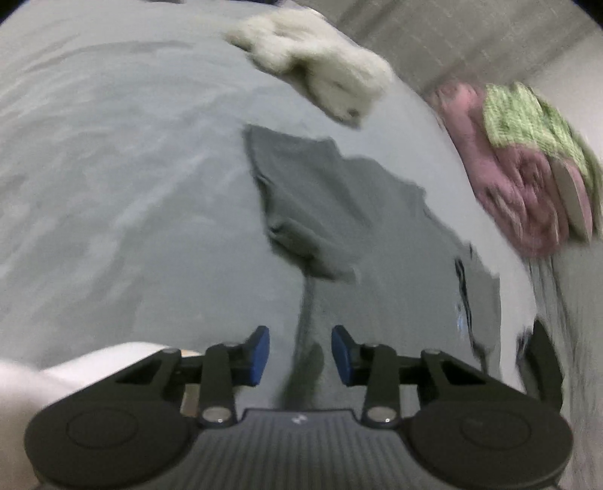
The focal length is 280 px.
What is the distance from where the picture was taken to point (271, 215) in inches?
8.12

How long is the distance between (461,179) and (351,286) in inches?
27.01

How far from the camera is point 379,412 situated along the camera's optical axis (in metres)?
0.060

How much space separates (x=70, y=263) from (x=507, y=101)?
49.98 inches

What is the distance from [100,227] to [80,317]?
0.176 feet

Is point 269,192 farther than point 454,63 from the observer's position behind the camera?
No

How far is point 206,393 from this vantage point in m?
0.066

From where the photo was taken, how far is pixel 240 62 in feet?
0.972

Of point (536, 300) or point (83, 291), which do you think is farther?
point (536, 300)

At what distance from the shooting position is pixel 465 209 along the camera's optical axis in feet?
1.860

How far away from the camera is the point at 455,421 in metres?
0.052

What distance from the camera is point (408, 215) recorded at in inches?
13.34

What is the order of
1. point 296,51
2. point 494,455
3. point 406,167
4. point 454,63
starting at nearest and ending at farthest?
1. point 494,455
2. point 296,51
3. point 406,167
4. point 454,63

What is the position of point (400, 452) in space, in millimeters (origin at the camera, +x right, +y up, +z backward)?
(21, -39, -47)

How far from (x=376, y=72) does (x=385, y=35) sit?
1.839 m

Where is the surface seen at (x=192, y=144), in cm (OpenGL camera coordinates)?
(-8.5, 9.6, -19.5)

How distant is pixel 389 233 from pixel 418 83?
2.082m

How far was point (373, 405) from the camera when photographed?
63 mm

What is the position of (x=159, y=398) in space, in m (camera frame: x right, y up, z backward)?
(-0.037, -0.035, -0.062)

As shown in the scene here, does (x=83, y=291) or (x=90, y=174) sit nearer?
(x=83, y=291)

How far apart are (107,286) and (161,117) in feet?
0.484

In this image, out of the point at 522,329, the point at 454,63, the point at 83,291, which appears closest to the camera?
the point at 83,291

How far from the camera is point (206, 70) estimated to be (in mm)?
249
